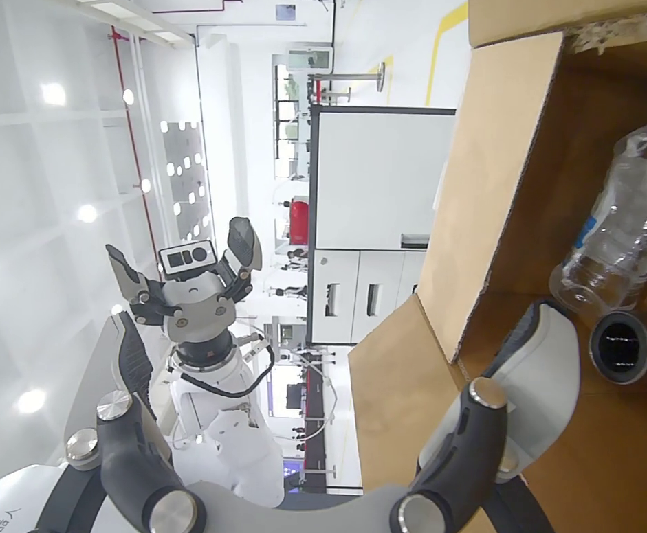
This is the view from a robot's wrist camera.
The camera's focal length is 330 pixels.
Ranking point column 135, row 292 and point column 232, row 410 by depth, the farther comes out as point column 232, row 410.
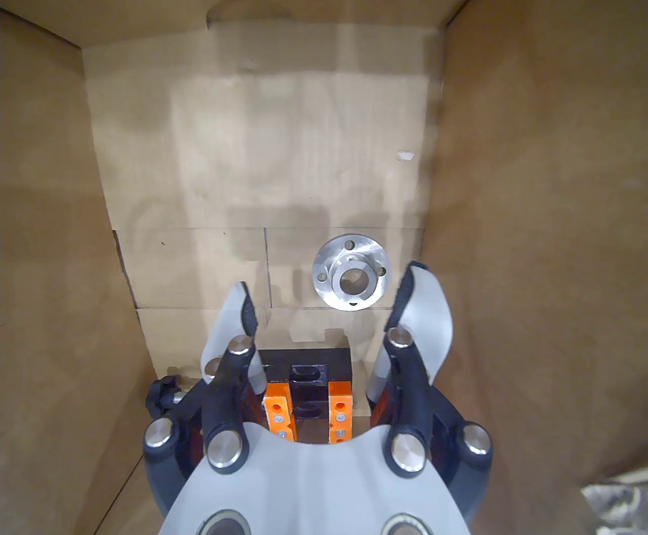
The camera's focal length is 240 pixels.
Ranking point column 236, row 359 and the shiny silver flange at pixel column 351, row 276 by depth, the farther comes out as the shiny silver flange at pixel column 351, row 276.
